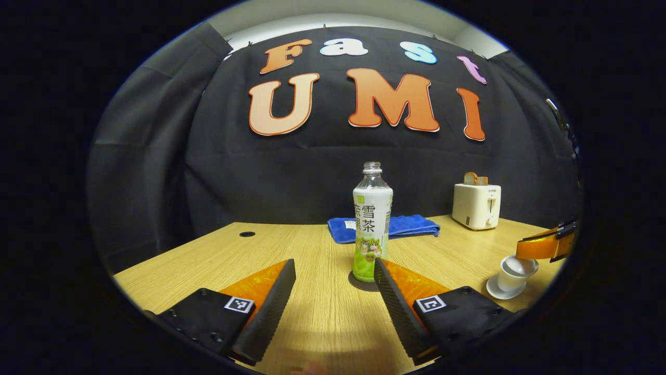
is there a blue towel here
Yes
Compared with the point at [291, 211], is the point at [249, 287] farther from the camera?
No
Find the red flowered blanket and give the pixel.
I can't find the red flowered blanket in this picture.
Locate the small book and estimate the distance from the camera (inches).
This image doesn't seem to have a small book in it.
